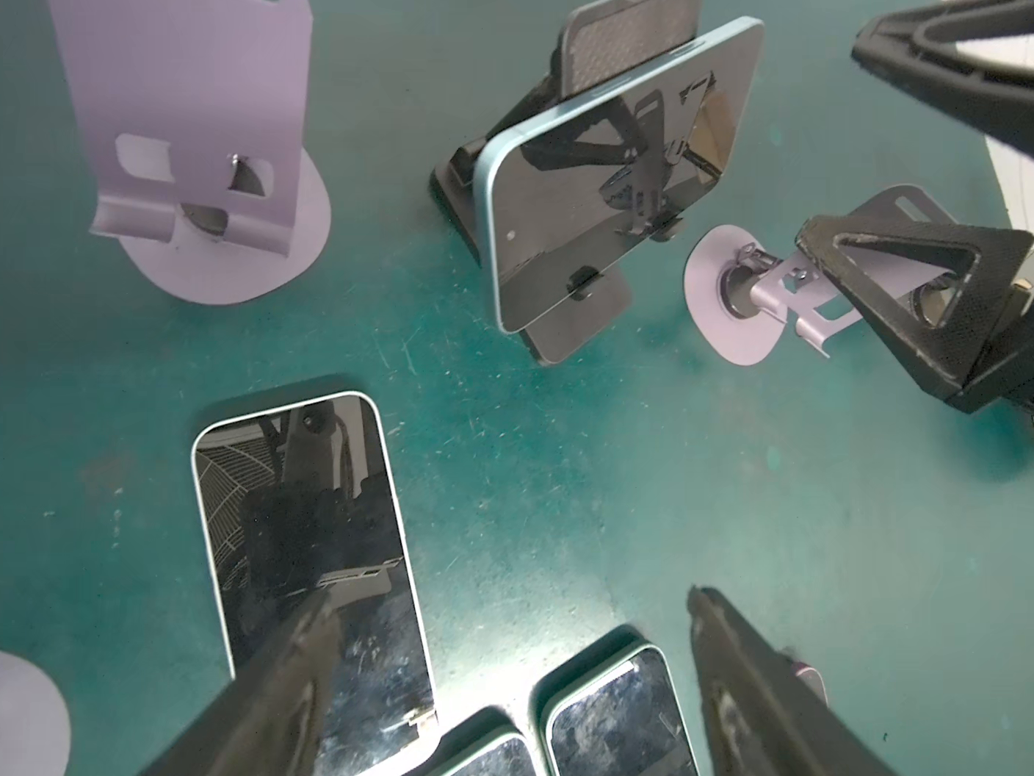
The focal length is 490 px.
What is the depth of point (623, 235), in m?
0.206
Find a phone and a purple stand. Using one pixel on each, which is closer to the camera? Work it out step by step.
Phone: at (292, 470), depth ≈ 20.4 cm
Purple stand: at (184, 20), depth ≈ 12.5 cm
Compare the depths: 12.5 < 20.4
Answer: purple stand
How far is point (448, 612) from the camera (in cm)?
22.5
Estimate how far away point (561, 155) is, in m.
0.154
